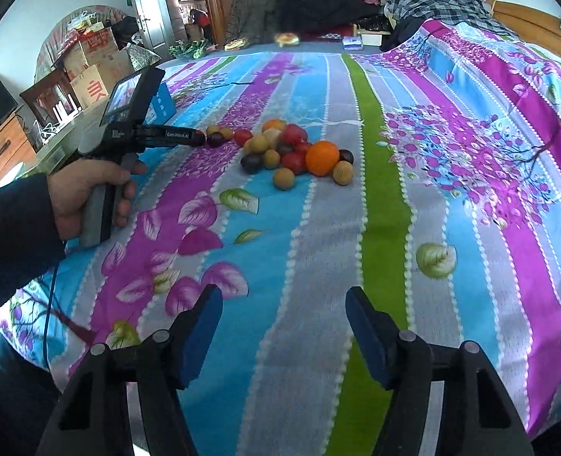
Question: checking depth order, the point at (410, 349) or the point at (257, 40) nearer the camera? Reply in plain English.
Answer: The point at (410, 349) is the nearer one.

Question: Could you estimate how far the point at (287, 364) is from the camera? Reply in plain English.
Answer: Estimated at 5.6 inches.

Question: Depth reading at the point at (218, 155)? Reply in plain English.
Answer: It's 12.5 inches away.

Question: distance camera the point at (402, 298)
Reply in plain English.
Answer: It's 6.4 inches away.

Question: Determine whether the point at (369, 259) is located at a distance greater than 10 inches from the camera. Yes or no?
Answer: no

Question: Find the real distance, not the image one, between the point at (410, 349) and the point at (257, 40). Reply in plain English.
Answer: Around 78.8 inches.

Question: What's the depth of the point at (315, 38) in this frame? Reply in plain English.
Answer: Estimated at 45.2 inches.

